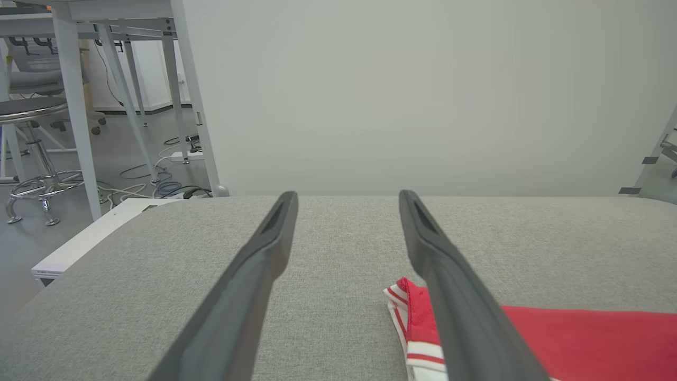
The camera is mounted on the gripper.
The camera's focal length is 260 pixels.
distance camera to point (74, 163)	156 centimetres
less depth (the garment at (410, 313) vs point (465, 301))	Point (465, 301)
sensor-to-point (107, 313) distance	25 centimetres
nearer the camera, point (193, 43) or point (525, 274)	Point (525, 274)
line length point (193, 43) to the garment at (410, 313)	69 centimetres
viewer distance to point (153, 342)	23 centimetres
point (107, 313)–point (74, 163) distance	195 centimetres
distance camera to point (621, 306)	25 centimetres
